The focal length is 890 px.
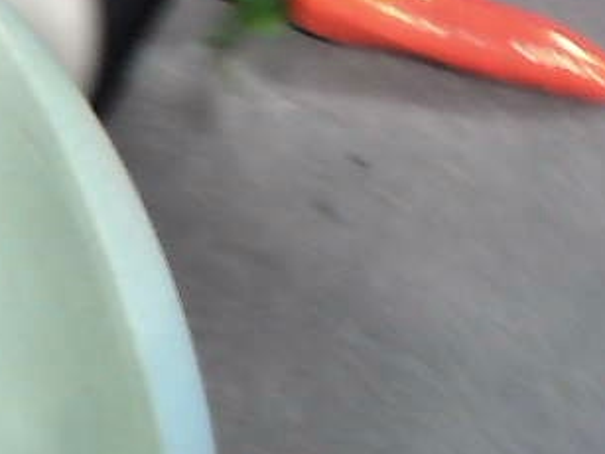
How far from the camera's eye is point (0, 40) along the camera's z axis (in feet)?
0.393

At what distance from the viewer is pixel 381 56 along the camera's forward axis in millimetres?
397

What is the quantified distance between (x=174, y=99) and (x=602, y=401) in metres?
0.224

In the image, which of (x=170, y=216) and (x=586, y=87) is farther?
(x=170, y=216)

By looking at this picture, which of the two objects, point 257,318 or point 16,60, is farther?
point 257,318

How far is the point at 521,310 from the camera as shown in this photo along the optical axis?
1.139ft

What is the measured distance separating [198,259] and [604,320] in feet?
0.537

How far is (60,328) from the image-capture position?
0.164m

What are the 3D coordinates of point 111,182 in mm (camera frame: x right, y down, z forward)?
(-24, -6, 110)

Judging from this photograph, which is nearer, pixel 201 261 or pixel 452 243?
pixel 452 243

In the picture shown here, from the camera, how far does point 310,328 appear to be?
366mm

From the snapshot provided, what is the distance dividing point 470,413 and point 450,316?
3.8 centimetres

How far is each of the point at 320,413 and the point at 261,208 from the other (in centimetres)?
9.3

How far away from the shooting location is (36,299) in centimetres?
16.8

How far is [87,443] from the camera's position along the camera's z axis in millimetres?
160

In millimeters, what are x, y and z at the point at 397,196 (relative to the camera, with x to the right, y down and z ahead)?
(38, -12, 375)

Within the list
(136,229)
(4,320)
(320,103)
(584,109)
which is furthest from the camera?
(320,103)

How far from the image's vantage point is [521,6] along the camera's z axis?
38.7 cm

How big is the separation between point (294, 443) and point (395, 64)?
6.48 inches

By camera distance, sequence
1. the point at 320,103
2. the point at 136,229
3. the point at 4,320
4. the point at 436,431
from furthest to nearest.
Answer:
the point at 320,103 → the point at 436,431 → the point at 4,320 → the point at 136,229

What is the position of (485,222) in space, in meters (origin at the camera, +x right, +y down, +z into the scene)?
(0.071, -0.001, 0.362)

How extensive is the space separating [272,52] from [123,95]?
74 mm

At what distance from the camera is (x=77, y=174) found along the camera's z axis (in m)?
0.107
